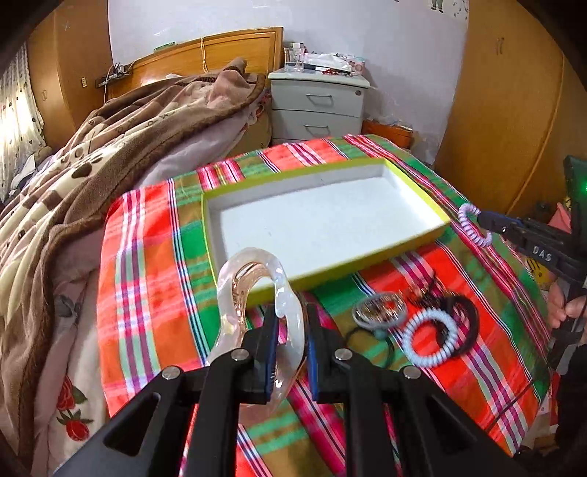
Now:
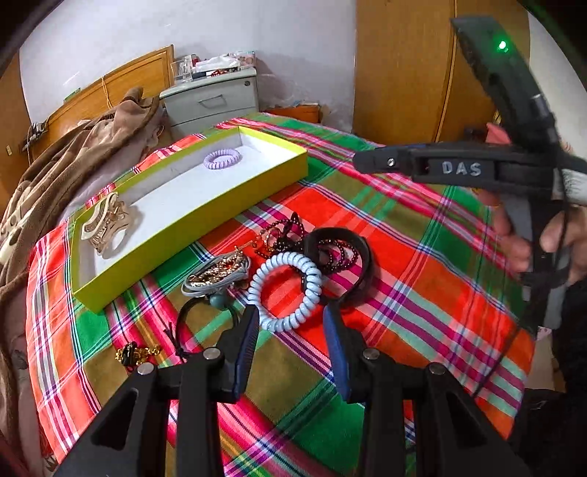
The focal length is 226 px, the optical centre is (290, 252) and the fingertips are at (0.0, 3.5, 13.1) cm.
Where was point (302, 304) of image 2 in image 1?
[443, 351]
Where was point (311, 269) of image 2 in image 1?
[452, 327]
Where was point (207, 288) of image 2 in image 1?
[379, 324]
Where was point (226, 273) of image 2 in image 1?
[392, 314]
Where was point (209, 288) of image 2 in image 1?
[381, 324]
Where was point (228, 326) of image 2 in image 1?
[385, 354]
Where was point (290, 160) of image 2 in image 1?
[440, 227]
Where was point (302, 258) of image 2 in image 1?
[448, 317]
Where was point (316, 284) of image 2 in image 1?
[455, 340]
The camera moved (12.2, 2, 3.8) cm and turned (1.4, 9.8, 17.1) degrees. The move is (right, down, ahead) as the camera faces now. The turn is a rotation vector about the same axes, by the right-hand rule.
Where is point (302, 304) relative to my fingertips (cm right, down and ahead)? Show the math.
Same point in image 1: (443, 351)
Lens distortion: too large to triangulate
Depth ≈ 13.5 cm
Right of the camera = (x − centre x) × depth ÷ focal length = (302 − 290) × 13.5 ÷ 226 = 0.7 cm
Down from the camera = (y − centre y) × depth ÷ focal length = (304 − 252) × 13.5 ÷ 226 = 3.1 cm
From the fingertips = (right, down, depth) − fingertips = (0.7, 3.1, 13.5) − (0.0, 3.5, 13.1) = (0.7, -0.4, 0.4) cm
Is that point where the fingertips would close? maybe
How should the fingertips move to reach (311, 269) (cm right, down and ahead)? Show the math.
Same point in image 1: (452, 327)
Lens distortion: too large to triangulate
Depth ≈ 14.1 cm
Right of the camera = (x − centre x) × depth ÷ focal length = (311 − 290) × 14.1 ÷ 226 = 1.3 cm
Down from the camera = (y − centre y) × depth ÷ focal length = (269 − 252) × 14.1 ÷ 226 = 1.1 cm
From the fingertips = (right, down, depth) − fingertips = (1.3, 1.1, 14.1) − (0.0, 3.5, 13.1) = (1.3, -2.4, 1.0) cm
Is that point where the fingertips would close? no
